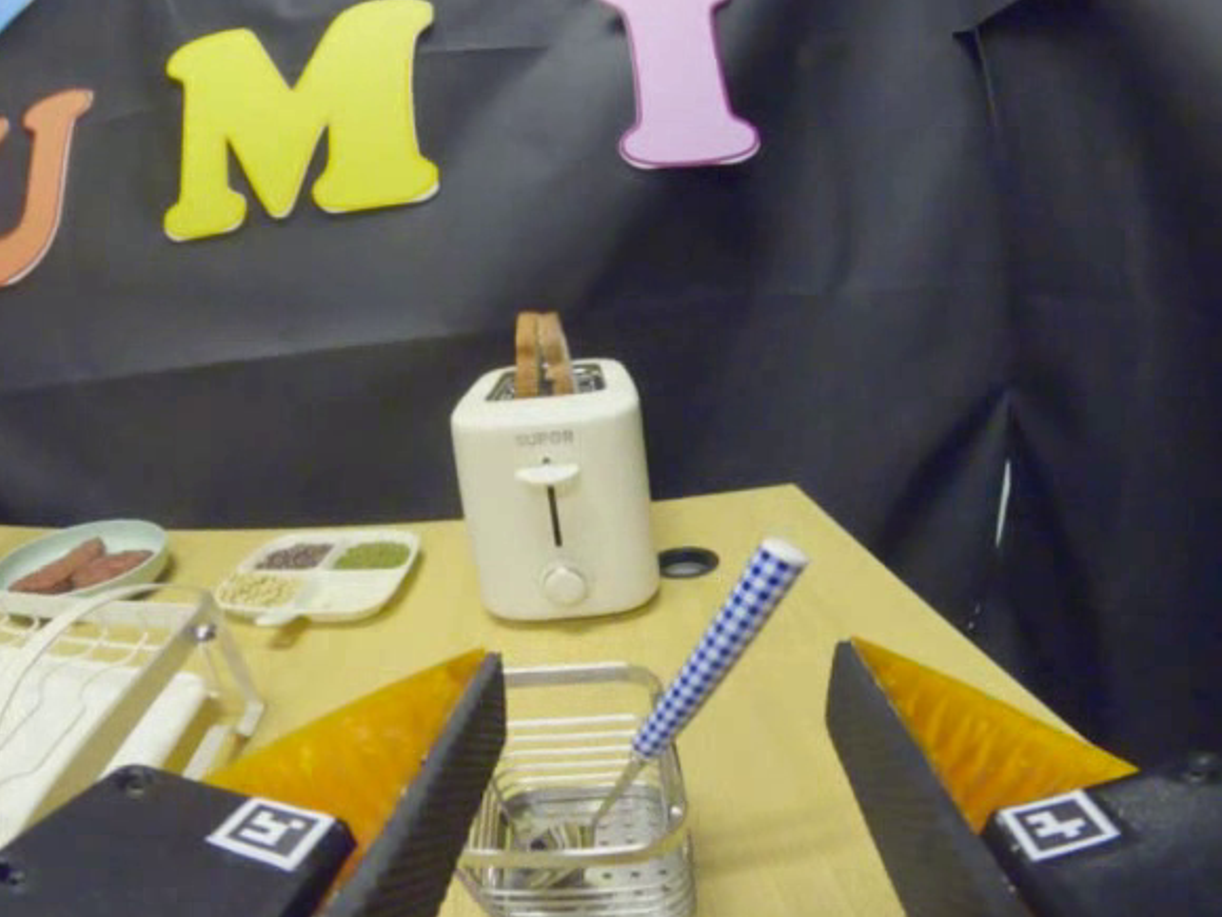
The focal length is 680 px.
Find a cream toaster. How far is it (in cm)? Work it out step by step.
Location: (550, 450)
Opposite edges: (462, 502), (648, 481)
Apparent size = √((648 - 462)² + (502 - 481)²) = 187 px
Actual size ≈ 12.1 cm
Distance = focal length · actual size / apparent size = 680 · 12.1 / 187 = 44.0 cm
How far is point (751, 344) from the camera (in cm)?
77.8
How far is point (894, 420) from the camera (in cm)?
81.1
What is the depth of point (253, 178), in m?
0.64
